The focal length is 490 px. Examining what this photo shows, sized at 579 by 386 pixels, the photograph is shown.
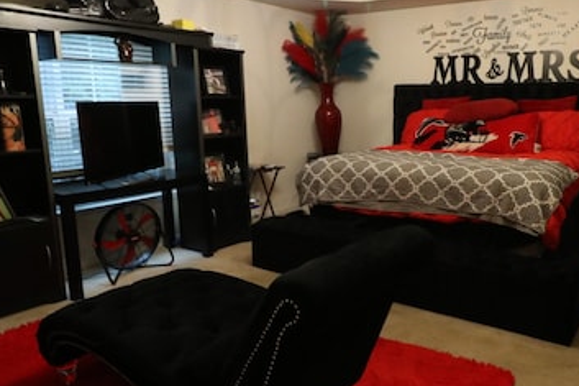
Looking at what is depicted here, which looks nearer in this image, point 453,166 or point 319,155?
point 453,166

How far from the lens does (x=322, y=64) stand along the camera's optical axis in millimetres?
5360

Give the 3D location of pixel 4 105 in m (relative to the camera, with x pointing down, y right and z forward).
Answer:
(-0.51, -1.65, 3.23)

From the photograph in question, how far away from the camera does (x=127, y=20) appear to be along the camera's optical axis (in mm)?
3545

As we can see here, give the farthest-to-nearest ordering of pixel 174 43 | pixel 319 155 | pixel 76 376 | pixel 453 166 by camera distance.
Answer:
pixel 319 155 → pixel 174 43 → pixel 453 166 → pixel 76 376

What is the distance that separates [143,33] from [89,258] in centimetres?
174

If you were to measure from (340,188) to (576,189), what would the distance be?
63.7 inches

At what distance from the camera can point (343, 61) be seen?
545 centimetres

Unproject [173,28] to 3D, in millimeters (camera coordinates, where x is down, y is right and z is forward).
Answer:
(-1200, -817, 3806)

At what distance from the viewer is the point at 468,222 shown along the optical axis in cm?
287

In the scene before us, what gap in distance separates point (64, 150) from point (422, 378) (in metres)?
2.98

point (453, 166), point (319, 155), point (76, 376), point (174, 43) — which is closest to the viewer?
point (76, 376)

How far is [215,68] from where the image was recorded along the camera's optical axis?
4324 mm

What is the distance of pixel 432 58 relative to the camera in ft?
16.2

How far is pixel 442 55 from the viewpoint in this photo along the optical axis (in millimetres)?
4871

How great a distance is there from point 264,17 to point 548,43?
273 centimetres

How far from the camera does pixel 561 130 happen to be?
3.81 m

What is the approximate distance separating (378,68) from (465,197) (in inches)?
115

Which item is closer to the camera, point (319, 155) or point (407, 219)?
point (407, 219)

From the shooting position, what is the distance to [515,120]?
3.90m

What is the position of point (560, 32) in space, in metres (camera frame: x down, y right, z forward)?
(-1.45, 2.44, 4.12)

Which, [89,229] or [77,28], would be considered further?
[89,229]

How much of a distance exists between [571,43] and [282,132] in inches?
115
